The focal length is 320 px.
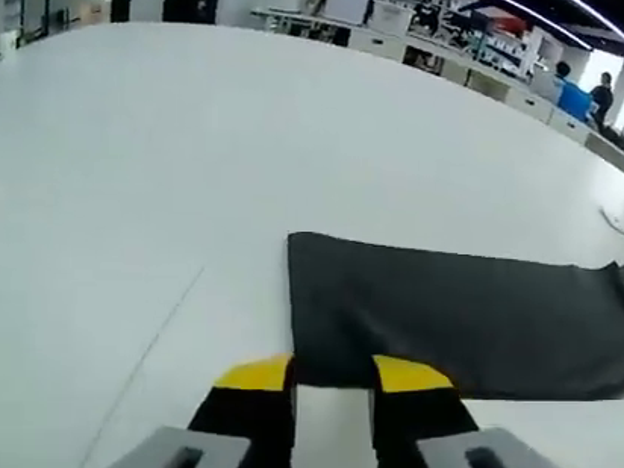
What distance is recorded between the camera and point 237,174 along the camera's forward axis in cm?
23.1

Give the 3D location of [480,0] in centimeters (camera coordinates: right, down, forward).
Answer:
(330.3, -463.6, 441.6)

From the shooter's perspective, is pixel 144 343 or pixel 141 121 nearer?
pixel 144 343

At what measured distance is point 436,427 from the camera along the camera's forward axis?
0.214 feet

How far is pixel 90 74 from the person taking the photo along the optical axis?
0.381 metres

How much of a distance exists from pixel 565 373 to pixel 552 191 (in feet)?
1.041

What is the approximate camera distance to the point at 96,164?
0.210 meters

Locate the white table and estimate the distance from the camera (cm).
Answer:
[56, 217], 16.1 cm

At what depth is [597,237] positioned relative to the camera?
11.40 inches

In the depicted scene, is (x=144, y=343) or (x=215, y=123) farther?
(x=215, y=123)

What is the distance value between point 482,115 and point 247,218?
58.7cm

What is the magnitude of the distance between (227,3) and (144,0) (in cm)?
78.5

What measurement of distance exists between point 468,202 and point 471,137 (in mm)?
218

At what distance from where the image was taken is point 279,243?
18.6cm

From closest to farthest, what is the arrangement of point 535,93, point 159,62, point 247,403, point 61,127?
point 247,403 < point 61,127 < point 159,62 < point 535,93

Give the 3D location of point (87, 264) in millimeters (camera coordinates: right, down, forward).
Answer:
(-124, 18, 143)

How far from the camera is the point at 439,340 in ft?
0.495

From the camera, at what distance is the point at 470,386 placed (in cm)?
13.1
